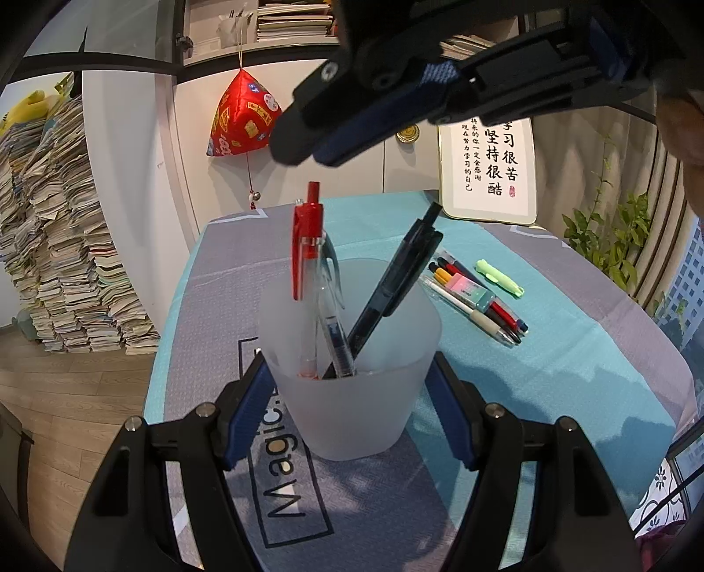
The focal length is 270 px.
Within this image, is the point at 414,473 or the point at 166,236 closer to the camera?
the point at 414,473

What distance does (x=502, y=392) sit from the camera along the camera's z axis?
0.548ft

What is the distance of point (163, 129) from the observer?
0.418m

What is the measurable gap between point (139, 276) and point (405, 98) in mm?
808

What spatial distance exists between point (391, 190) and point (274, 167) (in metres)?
0.323

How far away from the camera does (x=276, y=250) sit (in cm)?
32.9

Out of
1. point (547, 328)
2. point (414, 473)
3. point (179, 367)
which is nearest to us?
point (414, 473)

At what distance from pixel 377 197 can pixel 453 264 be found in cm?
24.8

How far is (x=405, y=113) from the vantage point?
0.220 ft

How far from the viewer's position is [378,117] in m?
0.070

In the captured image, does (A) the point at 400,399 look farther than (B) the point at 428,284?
No

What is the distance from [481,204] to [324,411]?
16.46 inches

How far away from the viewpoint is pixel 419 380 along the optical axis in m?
0.096

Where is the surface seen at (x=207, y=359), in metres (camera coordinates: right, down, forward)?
(-0.120, 0.059, 0.192)

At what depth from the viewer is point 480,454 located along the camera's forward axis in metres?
0.061

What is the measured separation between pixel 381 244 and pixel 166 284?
63.2 cm

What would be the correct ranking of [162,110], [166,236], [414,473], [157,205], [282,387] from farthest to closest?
[166,236] → [157,205] → [162,110] → [414,473] → [282,387]

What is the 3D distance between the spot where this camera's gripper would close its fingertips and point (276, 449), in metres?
0.080

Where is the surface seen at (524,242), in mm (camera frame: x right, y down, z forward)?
(264, -70, 355)

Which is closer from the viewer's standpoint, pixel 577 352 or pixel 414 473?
pixel 414 473

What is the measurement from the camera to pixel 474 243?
344 millimetres

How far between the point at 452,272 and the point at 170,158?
2.110ft

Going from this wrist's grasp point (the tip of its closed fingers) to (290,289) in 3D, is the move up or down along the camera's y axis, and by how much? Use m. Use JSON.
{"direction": "up", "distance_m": 0.034}

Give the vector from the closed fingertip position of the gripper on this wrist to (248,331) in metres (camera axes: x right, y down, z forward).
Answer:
(-0.092, 0.003, 0.089)

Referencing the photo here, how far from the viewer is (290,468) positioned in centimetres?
12.9

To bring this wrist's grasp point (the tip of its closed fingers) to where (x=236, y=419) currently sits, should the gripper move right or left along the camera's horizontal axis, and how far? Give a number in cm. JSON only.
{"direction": "left", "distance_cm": 3.7}

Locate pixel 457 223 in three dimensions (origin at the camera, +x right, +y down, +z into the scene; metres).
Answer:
(0.161, -0.100, 0.392)
